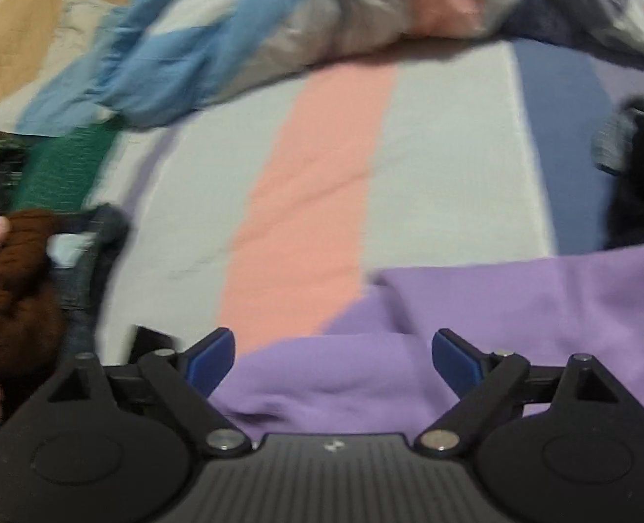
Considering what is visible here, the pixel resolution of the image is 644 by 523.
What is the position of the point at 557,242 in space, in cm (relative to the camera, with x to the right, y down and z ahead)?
(23.1, -1.7, 30.2)

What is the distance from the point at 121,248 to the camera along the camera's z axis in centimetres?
46.9

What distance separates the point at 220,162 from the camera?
0.497m

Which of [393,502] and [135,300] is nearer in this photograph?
[393,502]

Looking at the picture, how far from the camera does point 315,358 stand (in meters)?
0.305

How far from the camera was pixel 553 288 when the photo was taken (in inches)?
10.94

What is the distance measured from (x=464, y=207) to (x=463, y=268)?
0.240 ft

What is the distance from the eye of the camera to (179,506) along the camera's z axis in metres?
0.043

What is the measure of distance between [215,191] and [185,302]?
15.9cm

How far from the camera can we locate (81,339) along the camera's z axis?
37.6cm

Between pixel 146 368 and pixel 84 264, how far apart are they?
1.315 ft

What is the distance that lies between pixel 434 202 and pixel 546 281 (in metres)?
0.144

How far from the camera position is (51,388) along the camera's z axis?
70 millimetres

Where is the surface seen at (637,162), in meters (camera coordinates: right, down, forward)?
(0.362, -0.109, 0.287)

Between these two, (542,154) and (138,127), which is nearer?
(542,154)

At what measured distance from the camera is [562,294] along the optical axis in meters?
0.273

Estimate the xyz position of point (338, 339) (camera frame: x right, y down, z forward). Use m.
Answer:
(0.014, 0.068, 0.313)

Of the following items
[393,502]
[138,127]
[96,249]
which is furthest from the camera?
[138,127]

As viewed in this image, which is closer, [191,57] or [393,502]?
[393,502]

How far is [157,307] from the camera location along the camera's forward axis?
41.0cm

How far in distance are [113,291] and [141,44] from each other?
0.443 meters

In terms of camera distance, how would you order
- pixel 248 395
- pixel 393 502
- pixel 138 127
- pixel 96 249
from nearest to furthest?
pixel 393 502 → pixel 248 395 → pixel 96 249 → pixel 138 127

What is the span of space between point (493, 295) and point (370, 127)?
271 millimetres
